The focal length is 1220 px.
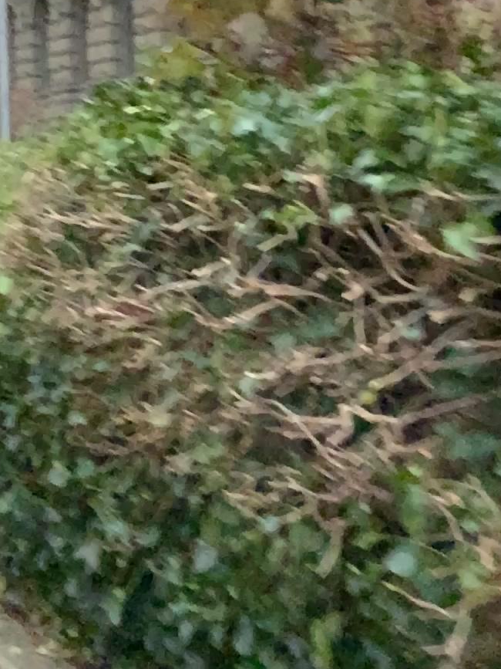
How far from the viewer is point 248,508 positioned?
2536mm

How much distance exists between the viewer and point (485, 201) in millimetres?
1923

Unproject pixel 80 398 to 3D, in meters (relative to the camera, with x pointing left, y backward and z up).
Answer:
(0.44, -3.19, -0.16)

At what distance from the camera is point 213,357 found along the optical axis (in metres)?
2.75

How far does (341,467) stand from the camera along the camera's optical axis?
6.85ft

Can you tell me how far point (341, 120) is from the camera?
2.48m

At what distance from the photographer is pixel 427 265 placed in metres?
2.33

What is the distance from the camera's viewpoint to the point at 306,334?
2545 millimetres

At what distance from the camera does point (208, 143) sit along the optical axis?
2781 mm

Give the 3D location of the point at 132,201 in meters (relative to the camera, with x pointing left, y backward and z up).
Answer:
(0.30, -3.13, 0.34)

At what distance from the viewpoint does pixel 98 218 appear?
3.25 m
